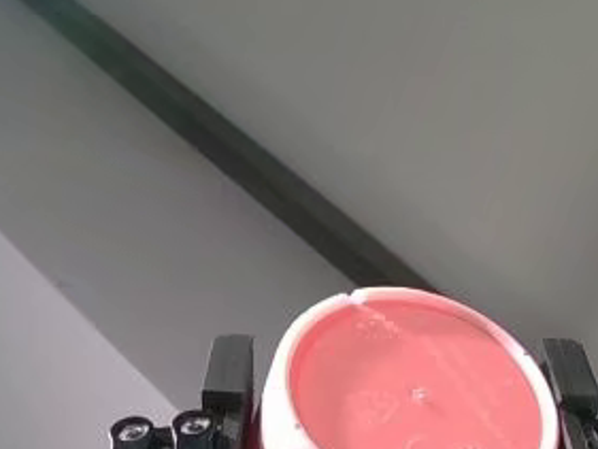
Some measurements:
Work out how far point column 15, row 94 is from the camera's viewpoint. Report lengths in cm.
It's roughly 109.2 cm from the lens.

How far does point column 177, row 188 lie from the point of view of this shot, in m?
It's about 1.068 m away.

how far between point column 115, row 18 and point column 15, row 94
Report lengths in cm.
Approximately 22.1 cm.

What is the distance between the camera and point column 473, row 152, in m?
Looks like 0.925 m.

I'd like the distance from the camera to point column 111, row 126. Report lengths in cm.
I'd say 112.9 cm.

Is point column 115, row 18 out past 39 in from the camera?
yes

